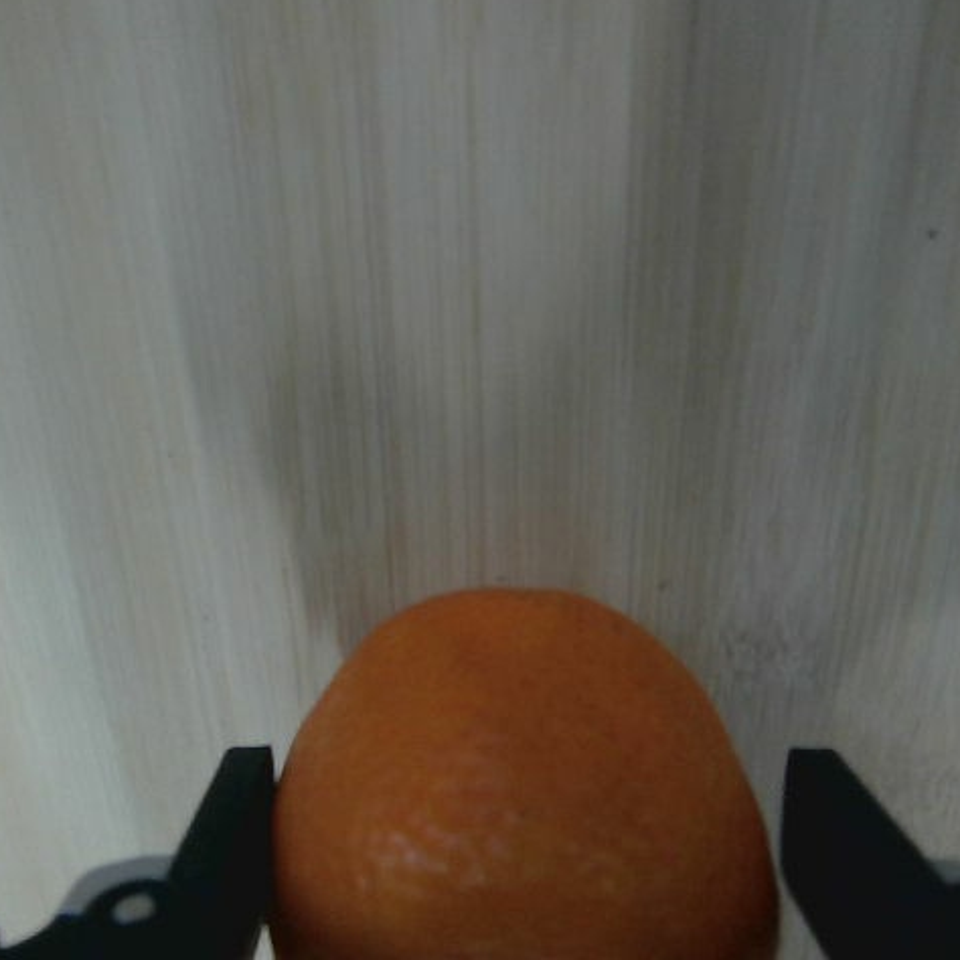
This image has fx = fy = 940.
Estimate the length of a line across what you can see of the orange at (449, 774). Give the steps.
Real size ≈ 6.1 cm
Opposite edges: (282, 774), (742, 774)
Apparent size = 742 − 282 = 460 px
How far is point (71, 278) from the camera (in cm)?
13.8
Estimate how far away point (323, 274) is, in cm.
13.6
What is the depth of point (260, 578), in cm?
15.9
